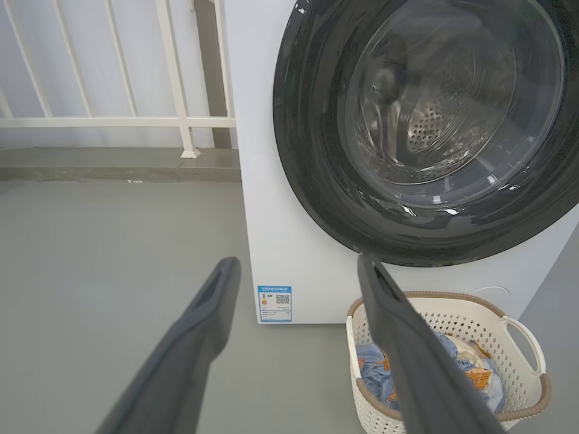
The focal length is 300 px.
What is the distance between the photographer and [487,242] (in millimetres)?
457

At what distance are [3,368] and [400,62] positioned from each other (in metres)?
0.875

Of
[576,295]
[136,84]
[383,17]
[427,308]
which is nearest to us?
[383,17]

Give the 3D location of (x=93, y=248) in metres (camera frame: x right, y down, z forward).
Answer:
(-0.566, 0.090, 0.886)

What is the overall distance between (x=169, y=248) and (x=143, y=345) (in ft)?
1.058

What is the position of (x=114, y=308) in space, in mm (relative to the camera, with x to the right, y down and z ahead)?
(-397, 208, 698)

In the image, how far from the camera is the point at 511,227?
441 millimetres

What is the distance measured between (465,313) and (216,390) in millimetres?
476

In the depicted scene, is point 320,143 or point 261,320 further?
point 261,320

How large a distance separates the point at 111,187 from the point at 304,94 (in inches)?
44.57

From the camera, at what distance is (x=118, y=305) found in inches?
27.70

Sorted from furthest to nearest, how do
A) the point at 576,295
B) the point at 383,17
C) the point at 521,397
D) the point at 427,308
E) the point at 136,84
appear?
1. the point at 136,84
2. the point at 576,295
3. the point at 427,308
4. the point at 521,397
5. the point at 383,17

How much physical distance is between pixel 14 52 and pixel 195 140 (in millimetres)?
685

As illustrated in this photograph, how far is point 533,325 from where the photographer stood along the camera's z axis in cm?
63.4

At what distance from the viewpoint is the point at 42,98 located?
1.135 m

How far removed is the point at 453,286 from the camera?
1.868 ft

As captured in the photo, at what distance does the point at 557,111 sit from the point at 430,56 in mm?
186

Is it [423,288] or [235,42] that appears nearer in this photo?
[235,42]

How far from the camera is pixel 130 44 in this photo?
1071 millimetres

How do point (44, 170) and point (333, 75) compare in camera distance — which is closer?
point (333, 75)

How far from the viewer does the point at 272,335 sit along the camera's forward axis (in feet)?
2.072

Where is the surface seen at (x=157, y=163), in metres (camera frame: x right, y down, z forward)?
(-0.540, -0.219, 1.242)

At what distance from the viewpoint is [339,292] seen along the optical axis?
574 millimetres
